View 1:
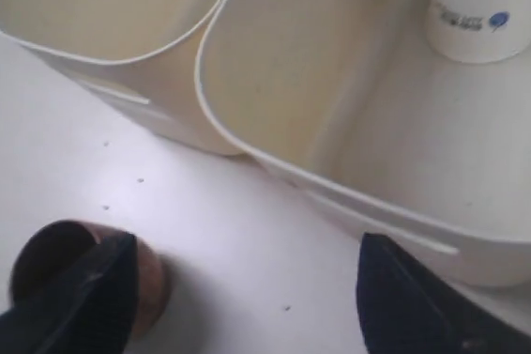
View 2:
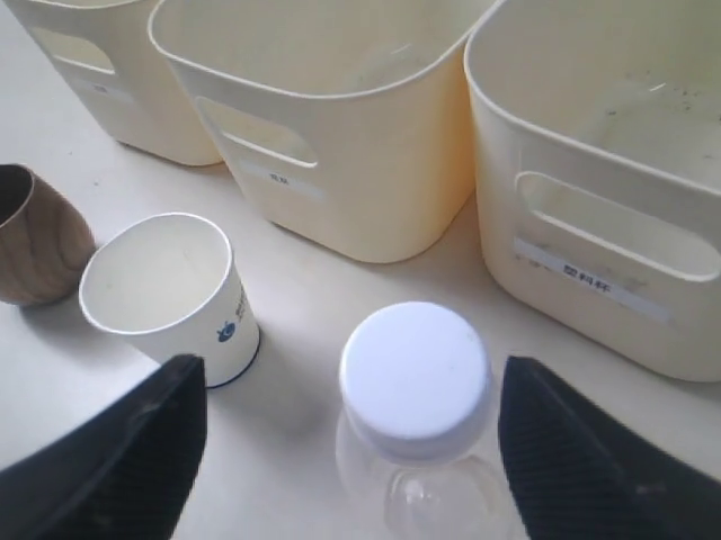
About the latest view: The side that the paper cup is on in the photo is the left.
